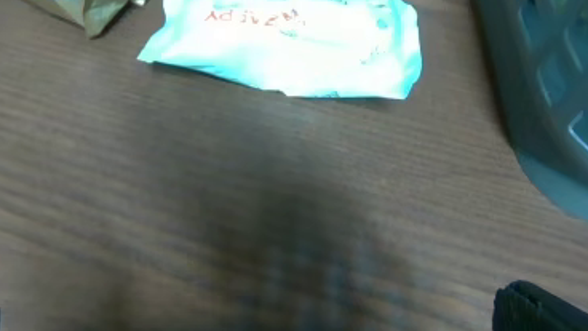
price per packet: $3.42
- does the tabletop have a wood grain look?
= yes, it's a brown surface with visible wood grain.
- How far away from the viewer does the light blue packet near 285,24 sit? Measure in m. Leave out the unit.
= 0.231
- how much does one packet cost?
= $3.42 per packet
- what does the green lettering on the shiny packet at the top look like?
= the lettering on that packet is actually red, not green.
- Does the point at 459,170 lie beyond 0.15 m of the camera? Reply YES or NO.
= YES
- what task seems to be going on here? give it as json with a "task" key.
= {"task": "probably picking up packets and putting them in the basket"}
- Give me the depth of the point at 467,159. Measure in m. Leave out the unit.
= 0.252
